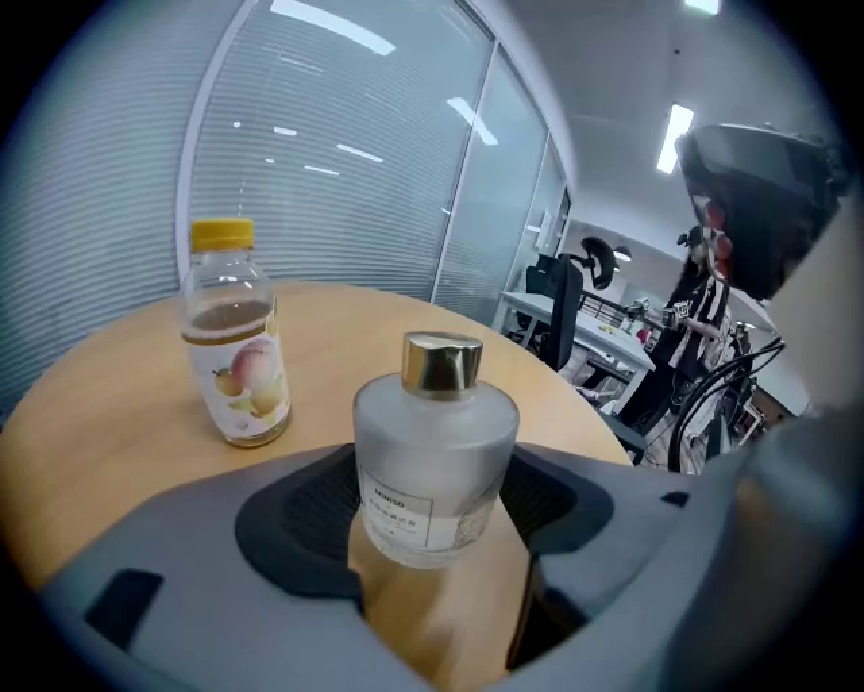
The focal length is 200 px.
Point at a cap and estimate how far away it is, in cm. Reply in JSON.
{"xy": [439, 364], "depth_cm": 6.2}
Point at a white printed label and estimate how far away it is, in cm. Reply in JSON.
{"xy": [257, 385], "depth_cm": 11.3}
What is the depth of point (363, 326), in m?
0.384
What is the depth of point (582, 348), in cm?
283.9
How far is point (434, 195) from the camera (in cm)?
84.1
